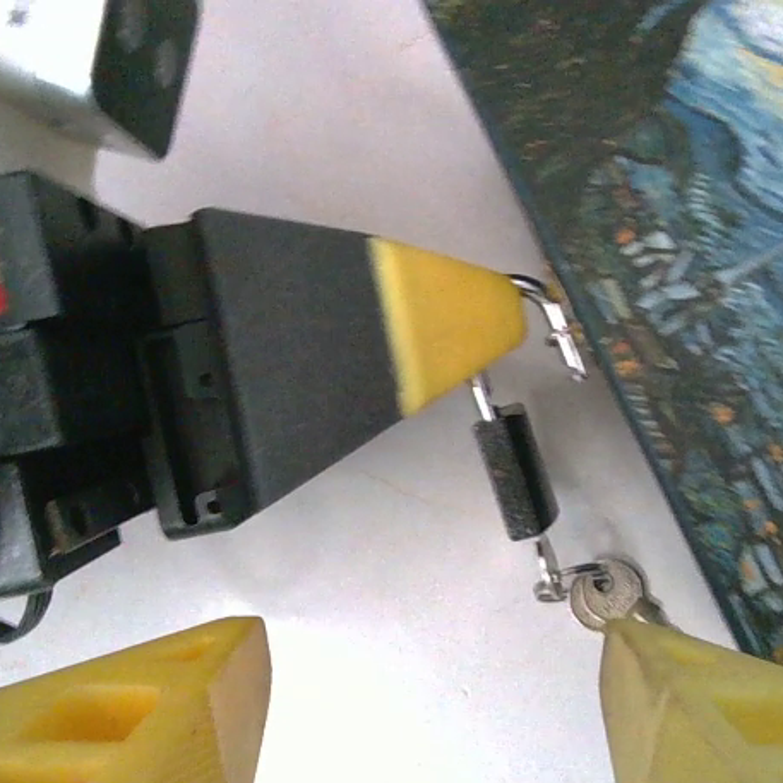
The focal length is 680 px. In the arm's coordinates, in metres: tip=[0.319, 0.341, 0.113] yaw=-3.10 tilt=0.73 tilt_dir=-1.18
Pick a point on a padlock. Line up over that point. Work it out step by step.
Padlock: pixel (513, 477)
Where the gripper would land: (537, 603)
Error right in the image ≈ 0.001 m
Error up in the image ≈ 0.031 m
Image right, in the arm's axes = (cos(yaw), sin(yaw)) = (cos(-3.10), sin(-3.10)) = (-0.999, -0.042)
Image up, in the arm's axes = (-sin(yaw), cos(yaw)) = (0.042, -0.999)
Move = error right × image right + error up × image up = 0.001 × (-0.999, -0.042) + 0.031 × (0.042, -0.999) = (0.000, -0.031) m
New position = tip + move = (0.319, 0.341) + (0.000, -0.031) = (0.319, 0.310) m
Distance to move = √(0.000² + (-0.031)²) = 0.031 m
Already lined up (within 0.02 m)? 0.031 ≥ 0.02, so no
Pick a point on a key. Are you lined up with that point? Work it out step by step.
Key: pixel (609, 595)
Where the gripper would land: (537, 603)
Error right in the image ≈ 0.019 m
Error up in the image ≈ 0.003 m
Image right, in the arm's axes = (cos(yaw), sin(yaw)) = (cos(-3.10), sin(-3.10)) = (-0.999, -0.042)
Image up, in the arm's axes = (-sin(yaw), cos(yaw)) = (0.042, -0.999)
Move = error right × image right + error up × image up = 0.019 × (-0.999, -0.042) + 0.003 × (0.042, -0.999) = (-0.019, -0.004) m
New position = tip + move = (0.319, 0.341) + (-0.019, -0.004) = (0.300, 0.337) m
Distance to move = √((-0.019)² + (-0.004)²) = 0.019 m
Lined up (within 0.02 m)? 0.019 < 0.02, so yes
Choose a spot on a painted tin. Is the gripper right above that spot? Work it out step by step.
Painted tin: pixel (773, 292)
Where the gripper would land: (537, 603)
Error right in the image ≈ 0.051 m
Error up in the image ≈ 0.056 m
Image right, in the arm's axes = (cos(yaw), sin(yaw)) = (cos(-3.10), sin(-3.10)) = (-0.999, -0.042)
Image up, in the arm's axes = (-sin(yaw), cos(yaw)) = (0.042, -0.999)
Move = error right × image right + error up × image up = 0.051 × (-0.999, -0.042) + 0.056 × (0.042, -0.999) = (-0.049, -0.058) m
New position = tip + move = (0.319, 0.341) + (-0.049, -0.058) = (0.270, 0.283) m
Distance to move = √((-0.049)² + (-0.058)²) = 0.076 m
Lined up (within 0.02 m)? 0.076 ≥ 0.02, so no
